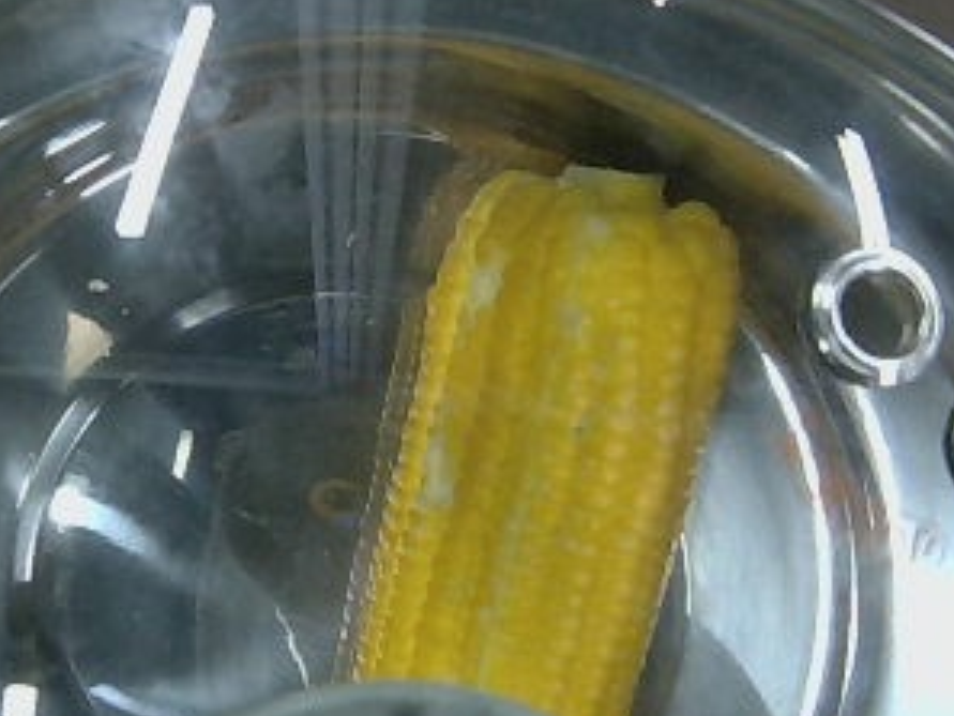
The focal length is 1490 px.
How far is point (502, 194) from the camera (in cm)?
24.4
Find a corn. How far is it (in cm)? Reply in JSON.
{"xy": [583, 300], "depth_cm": 23.6}
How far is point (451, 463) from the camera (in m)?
0.247
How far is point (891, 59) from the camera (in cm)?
19.8
